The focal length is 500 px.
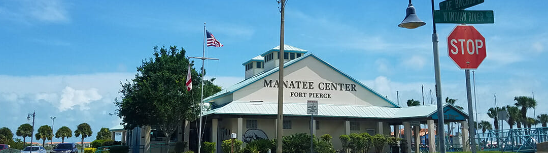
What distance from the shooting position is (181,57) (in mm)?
32447

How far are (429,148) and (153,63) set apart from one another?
19.0m

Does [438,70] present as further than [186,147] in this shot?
No

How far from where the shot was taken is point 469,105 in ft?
23.9

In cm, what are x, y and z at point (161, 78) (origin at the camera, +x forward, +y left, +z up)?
(2967, 668, -9)

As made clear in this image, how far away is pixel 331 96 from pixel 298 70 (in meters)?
3.23

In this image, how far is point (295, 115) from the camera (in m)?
31.8

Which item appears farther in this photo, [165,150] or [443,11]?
[165,150]

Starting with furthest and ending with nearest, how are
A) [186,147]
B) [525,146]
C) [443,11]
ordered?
[186,147] > [525,146] > [443,11]

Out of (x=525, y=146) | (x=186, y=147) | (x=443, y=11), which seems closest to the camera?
(x=443, y=11)

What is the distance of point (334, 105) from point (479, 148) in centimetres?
1004

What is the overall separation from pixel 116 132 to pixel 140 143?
2606 cm

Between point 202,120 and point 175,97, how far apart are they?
5.02 meters

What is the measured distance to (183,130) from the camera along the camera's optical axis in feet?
116

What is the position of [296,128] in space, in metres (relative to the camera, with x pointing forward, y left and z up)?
(34.37, -1.57, -3.59)

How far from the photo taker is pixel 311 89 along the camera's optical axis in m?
35.8

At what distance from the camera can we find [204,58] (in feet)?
94.5

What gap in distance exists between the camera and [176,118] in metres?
30.8

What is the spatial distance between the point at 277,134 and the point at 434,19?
56.3ft

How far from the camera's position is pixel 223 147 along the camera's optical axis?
29410 millimetres

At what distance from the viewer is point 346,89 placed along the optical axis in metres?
36.8

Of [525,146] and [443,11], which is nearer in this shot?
[443,11]

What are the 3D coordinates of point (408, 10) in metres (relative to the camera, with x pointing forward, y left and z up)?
(10.60, -2.89, 1.42)
